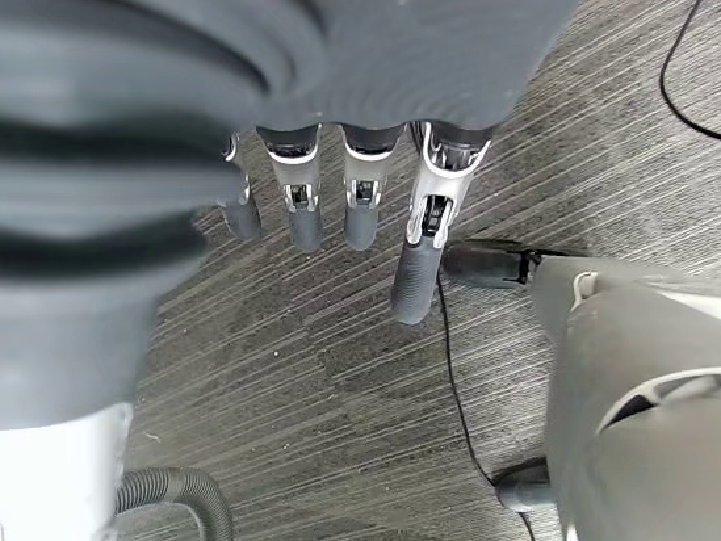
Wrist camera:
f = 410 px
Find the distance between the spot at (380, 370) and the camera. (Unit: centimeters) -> 64.2 cm
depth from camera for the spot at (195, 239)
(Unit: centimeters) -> 6.6 cm
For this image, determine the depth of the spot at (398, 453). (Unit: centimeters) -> 65.2 cm
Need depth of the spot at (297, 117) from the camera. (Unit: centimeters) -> 8.2 cm
